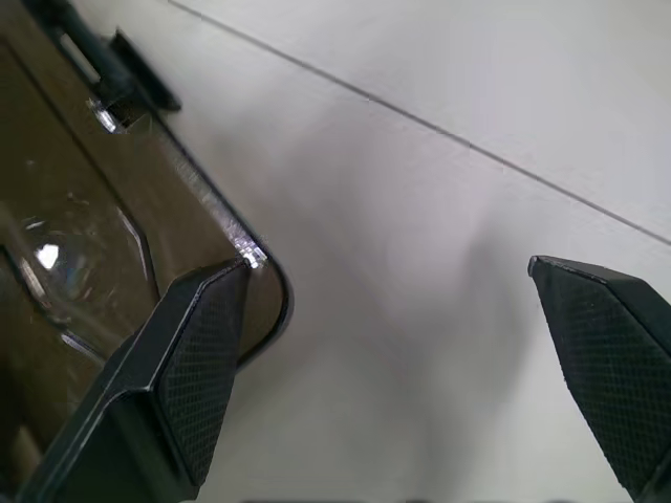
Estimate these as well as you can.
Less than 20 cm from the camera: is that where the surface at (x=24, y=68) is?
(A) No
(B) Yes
(B) Yes
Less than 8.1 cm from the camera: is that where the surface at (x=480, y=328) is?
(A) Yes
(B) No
(B) No
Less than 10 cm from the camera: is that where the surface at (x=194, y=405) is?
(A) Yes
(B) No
(A) Yes
